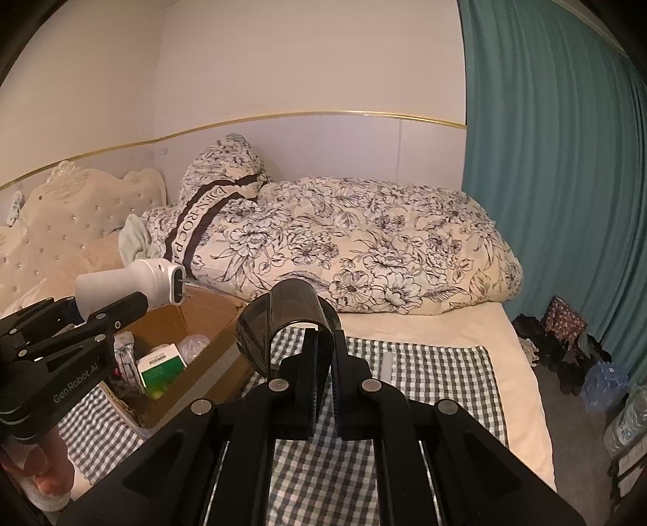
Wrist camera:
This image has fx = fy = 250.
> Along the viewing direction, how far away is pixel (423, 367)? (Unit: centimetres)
Pixel (423, 367) has a depth from the camera of 45.3 centimetres.
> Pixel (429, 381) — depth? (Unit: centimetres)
The distance from the camera to pixel (429, 381) is 41.9 centimetres.
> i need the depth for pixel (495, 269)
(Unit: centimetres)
Along the camera's viewing axis, pixel (495, 269) is 59.8 centimetres out.
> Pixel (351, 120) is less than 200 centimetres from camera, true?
yes
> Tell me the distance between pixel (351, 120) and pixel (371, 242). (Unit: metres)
The segment joining pixel (351, 120) and pixel (371, 242) has a length of 0.790 metres.
